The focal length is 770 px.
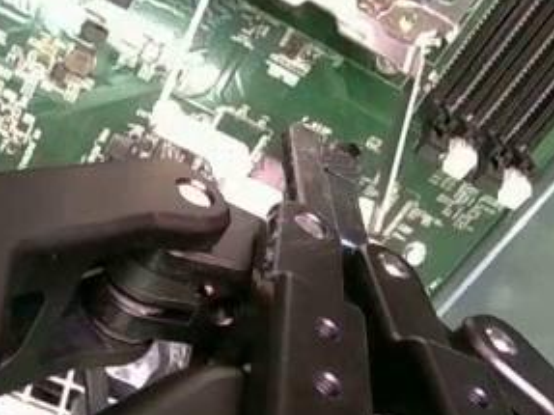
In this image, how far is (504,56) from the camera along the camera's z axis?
21.9 centimetres

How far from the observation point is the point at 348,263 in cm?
13.1

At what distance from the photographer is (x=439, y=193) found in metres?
0.245

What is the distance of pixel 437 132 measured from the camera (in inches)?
8.55

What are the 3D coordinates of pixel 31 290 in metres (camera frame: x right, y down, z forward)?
(-0.030, 0.010, 0.091)

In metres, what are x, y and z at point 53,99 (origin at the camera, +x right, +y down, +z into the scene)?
(-0.066, -0.032, 0.224)

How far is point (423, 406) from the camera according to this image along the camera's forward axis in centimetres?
9.5

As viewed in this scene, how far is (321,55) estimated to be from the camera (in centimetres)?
21.9

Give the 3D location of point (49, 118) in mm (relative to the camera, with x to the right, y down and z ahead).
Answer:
(-68, -27, 226)

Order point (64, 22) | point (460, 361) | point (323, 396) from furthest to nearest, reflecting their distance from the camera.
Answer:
1. point (64, 22)
2. point (460, 361)
3. point (323, 396)

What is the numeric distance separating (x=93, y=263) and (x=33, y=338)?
0.040 feet

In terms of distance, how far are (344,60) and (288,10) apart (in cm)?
2.2

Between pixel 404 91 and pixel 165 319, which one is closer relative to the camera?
pixel 165 319

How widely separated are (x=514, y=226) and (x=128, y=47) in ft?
0.432

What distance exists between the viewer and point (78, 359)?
0.340ft

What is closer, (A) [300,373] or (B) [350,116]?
(A) [300,373]

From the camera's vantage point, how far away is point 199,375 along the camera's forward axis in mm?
87

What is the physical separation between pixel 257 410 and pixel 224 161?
6.39 inches

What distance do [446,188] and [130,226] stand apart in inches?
6.33

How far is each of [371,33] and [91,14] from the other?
0.252 ft

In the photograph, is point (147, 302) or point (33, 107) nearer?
point (147, 302)

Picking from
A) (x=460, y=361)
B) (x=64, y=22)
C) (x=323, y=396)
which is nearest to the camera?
(x=323, y=396)

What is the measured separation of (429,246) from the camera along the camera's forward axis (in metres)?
0.256
